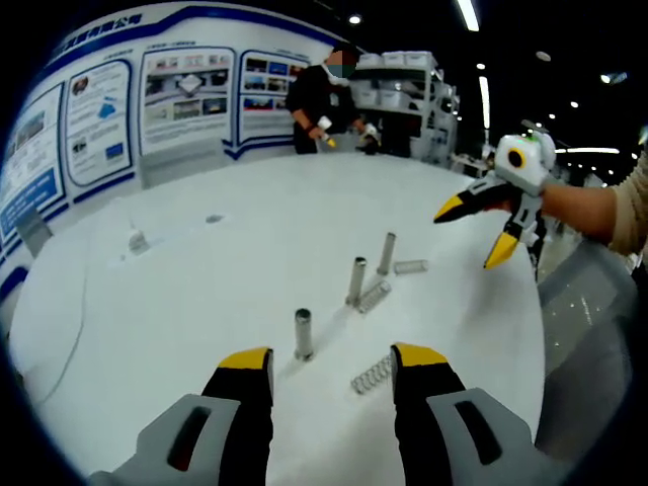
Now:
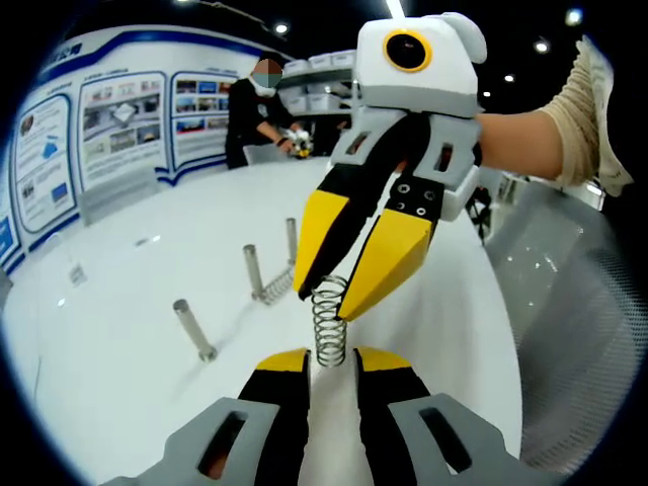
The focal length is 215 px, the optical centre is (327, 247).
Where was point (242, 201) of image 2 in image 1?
[320, 194]
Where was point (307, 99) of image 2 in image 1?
[378, 94]
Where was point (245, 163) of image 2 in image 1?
[315, 150]
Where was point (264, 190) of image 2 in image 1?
[341, 185]
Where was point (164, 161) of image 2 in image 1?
[228, 134]
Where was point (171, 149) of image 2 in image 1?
[237, 124]
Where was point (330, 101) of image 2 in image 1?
[401, 99]
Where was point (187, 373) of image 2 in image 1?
[280, 371]
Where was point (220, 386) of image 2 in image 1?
[316, 386]
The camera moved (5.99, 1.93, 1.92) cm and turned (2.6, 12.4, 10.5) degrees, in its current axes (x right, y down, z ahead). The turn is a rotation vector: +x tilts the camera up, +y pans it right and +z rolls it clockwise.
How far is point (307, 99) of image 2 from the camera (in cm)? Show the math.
Match in image 1: (378, 94)
Lens distortion: too large to triangulate
Depth ≈ 221.9 cm
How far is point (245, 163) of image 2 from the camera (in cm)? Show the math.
Match in image 1: (315, 150)
Lens distortion: too large to triangulate
Depth ≈ 131.4 cm
